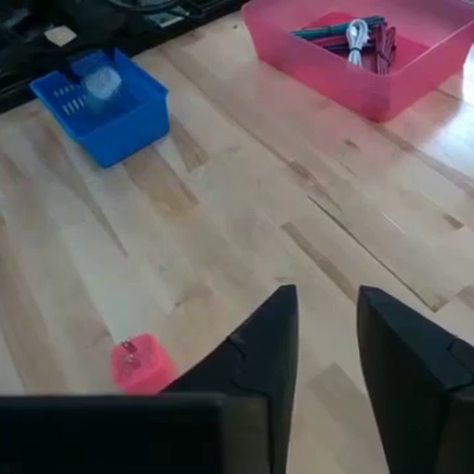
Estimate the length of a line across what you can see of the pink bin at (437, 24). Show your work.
True span ~ 25.2 cm
Edge pixels: (265, 60), (464, 60)
Apparent span = 464 - 265 = 199 px
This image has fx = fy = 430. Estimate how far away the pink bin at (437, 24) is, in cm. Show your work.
Depth = focal length * true span / apparent span = 430 * 25.2 / 199 = 54.5 cm
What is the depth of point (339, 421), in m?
0.30
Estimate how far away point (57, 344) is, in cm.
36.2
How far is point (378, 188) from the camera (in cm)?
43.1
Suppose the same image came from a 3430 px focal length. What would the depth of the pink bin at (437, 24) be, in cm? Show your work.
Depth = focal length * true span / apparent span = 3430 * 25.2 / 199 = 434.4 cm
